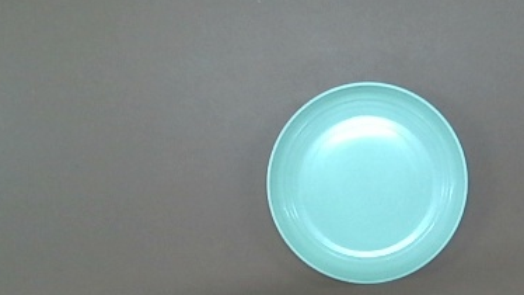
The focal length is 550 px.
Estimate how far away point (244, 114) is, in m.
0.55
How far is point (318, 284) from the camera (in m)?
0.57
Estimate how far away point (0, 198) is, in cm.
56.3
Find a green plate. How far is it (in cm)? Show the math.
Position in the image: (367, 163)
Edge pixels: (296, 253), (438, 111)
Span in the image = sqrt((438 - 296)**2 + (253 - 111)**2) = 201 px
Real span ~ 19.7 cm
Distance = focal length * real span / span in the image = 550 * 19.7 / 201 = 53.9 cm
